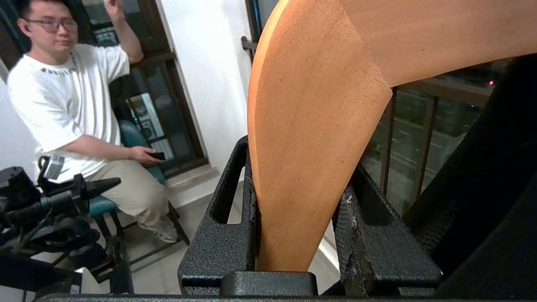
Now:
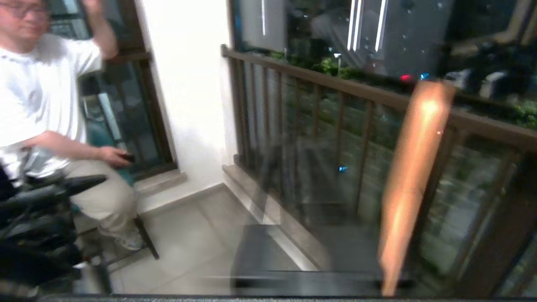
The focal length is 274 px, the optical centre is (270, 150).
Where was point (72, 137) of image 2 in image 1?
[107, 140]
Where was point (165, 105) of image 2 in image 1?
[192, 102]
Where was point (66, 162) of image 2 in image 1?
[102, 163]
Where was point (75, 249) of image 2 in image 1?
[98, 247]
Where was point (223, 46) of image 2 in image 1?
[243, 38]
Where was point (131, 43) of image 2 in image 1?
[156, 45]
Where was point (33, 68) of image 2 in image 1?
[70, 78]
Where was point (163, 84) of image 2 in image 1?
[189, 83]
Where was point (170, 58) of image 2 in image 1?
[193, 56]
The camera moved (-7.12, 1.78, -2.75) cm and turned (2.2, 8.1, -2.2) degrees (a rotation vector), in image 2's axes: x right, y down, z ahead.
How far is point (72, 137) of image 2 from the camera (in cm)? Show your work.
Same point in image 1: (107, 140)
Lens distortion: small
With the camera's turn undone = (107, 140) rotated by (-2.2, -8.1, 2.2) degrees = (50, 142)
Disparity in x = 50 - 72 = -22 px
Pixels from centre = 50 - 270 = -220 px
Depth = (focal length · move right - pixels from centre · move ahead) / disparity = (274 · (-7.12) - (-220) · (-2.75)) / (-22) = (-1950.88 - 605) / (-22) = -2555.88 / (-22) = 116.2 cm
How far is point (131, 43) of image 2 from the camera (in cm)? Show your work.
Same point in image 1: (156, 45)
Lens distortion: small
With the camera's turn undone = (156, 45) rotated by (-2.2, -8.1, 2.2) degrees = (114, 45)
Disparity in x = 114 - 131 = -17 px
Pixels from centre = 114 - 270 = -156 px
Depth = (focal length · move right - pixels from centre · move ahead) / disparity = (274 · (-7.12) - (-156) · (-2.75)) / (-17) = (-1950.88 - 429) / (-17) = -2379.88 / (-17) = 140.0 cm
